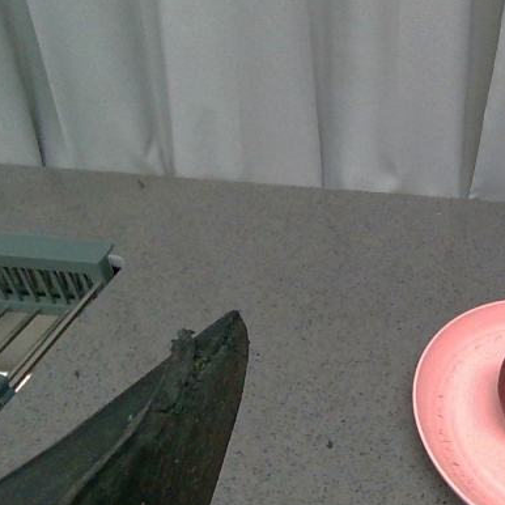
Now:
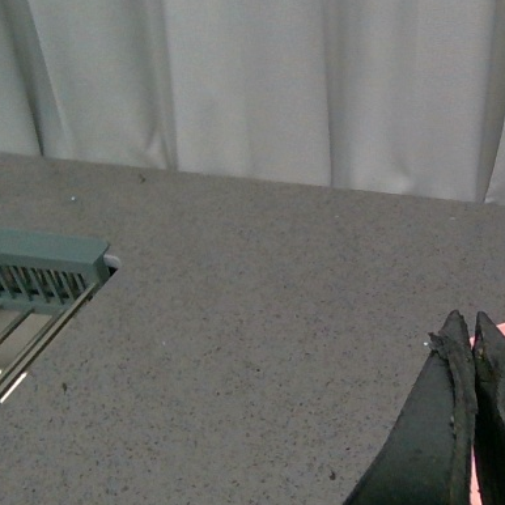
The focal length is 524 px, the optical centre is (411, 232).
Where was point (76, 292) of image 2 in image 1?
[81, 292]
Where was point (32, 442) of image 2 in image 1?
[49, 424]
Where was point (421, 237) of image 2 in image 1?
[409, 231]
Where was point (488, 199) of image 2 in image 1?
[472, 195]
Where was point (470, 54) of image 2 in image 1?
[449, 57]
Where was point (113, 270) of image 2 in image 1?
[116, 269]
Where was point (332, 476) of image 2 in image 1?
[329, 445]
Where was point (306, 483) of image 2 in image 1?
[306, 451]
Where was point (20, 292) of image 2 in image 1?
[27, 294]
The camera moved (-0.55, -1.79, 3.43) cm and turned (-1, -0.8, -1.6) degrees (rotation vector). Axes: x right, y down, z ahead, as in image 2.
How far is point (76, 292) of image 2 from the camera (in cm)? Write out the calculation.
Same point in image 1: (81, 292)
Lens distortion: small
Corrected for the turn = (81, 292) rotated by (1, 0.8, 1.6) degrees = (90, 273)
Shift in y = 273 − 292 = -19 px
Pixels from centre = 273 − 232 = 41 px
Depth = (focal length × move down − pixels from centre × move ahead) ÷ shift = (524 × (-1.79) − 41 × 3.43) ÷ (-19) = (-937.96 − 140.63) ÷ (-19) = -1078.59 ÷ (-19) = 56.8 cm
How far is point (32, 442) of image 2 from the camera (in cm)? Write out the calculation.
Same point in image 1: (49, 424)
Lens distortion: too large to triangulate
Estimated depth ≈ 37.2 cm
